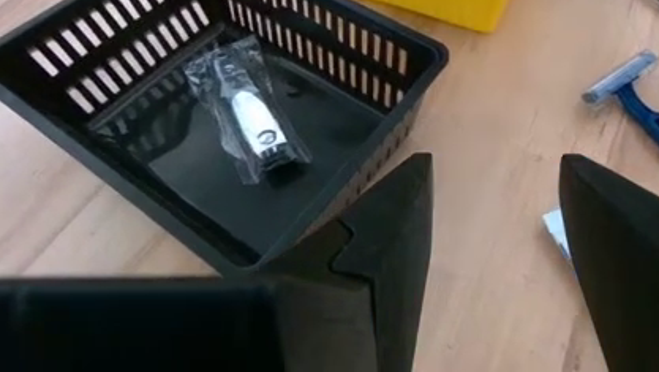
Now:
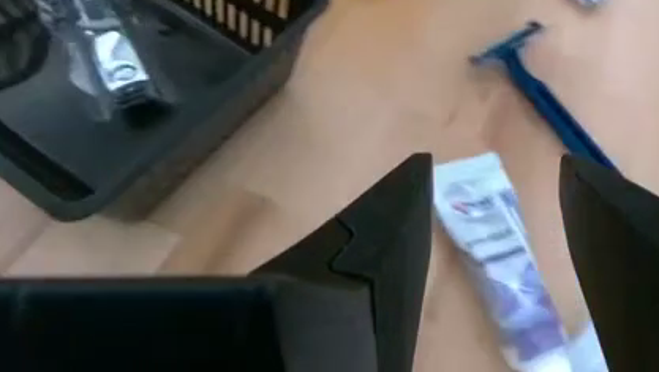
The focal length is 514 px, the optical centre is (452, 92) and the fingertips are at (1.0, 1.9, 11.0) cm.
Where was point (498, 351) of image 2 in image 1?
out of view
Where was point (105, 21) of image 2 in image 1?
[244, 89]
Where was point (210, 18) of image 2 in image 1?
[334, 77]
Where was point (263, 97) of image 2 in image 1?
[389, 151]
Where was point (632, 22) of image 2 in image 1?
out of view
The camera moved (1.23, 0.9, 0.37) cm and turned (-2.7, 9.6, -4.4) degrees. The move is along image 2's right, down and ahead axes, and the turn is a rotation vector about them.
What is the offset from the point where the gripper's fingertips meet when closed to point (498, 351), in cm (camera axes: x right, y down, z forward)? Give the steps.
Match in image 1: out of view, so can't triangulate
Estimated depth ≈ 18.3 cm
Right of the camera = (x - centre x) · depth / focal length = (498 - 452) · 18.3 / 514 = 1.6 cm
Down from the camera = (y - centre y) · depth / focal length = (351 - 92) · 18.3 / 514 = 9.2 cm
From the fingertips = (right, down, depth) - fingertips = (1.6, 9.2, 18.3) - (1.0, 1.9, 11.0) = (0.6, 7.3, 7.3) cm
Would closing now pinch that exact spot? no
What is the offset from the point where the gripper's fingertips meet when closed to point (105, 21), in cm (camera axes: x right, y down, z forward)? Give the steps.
Match in image 1: (244, 89)
Lens distortion: small, but there's too little parallax to triangulate reliably
Estimated depth ≈ 21.2 cm
Right of the camera ≈ -14.5 cm
Down from the camera ≈ -3.0 cm
From the fingertips = (right, down, depth) - fingertips = (-14.5, -3.0, 21.2) - (1.0, 1.9, 11.0) = (-15.5, -4.9, 10.2) cm
Would closing now pinch that exact spot? no
